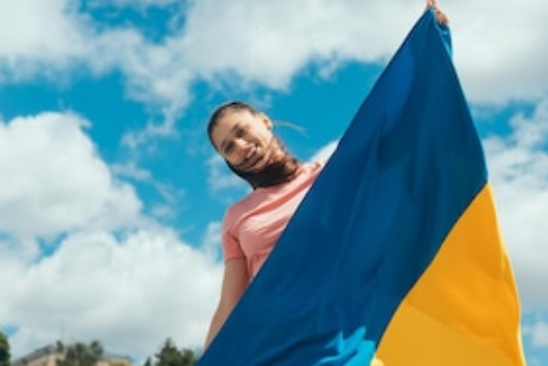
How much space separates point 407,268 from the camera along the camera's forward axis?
15.5 feet

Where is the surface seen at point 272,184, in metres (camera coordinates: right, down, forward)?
(-0.01, 0.01, 4.77)

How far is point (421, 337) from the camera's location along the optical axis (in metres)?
4.74

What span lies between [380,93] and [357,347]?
120 cm

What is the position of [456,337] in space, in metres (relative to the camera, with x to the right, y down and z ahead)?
(0.84, 0.71, 4.85)

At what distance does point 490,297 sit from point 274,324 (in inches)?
45.8

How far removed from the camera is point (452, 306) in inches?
191

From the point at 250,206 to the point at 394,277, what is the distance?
71cm

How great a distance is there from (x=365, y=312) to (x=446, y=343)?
1.73 feet

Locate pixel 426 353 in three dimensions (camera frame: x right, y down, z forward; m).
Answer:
(0.69, 0.77, 4.74)

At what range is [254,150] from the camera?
463 centimetres

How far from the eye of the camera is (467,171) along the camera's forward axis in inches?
192

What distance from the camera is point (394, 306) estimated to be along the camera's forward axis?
466 centimetres

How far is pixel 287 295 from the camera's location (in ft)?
14.4

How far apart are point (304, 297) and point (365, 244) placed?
1.32 ft

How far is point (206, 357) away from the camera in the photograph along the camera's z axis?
4.42m

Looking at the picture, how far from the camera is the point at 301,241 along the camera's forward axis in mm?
4473

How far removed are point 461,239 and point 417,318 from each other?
433 millimetres
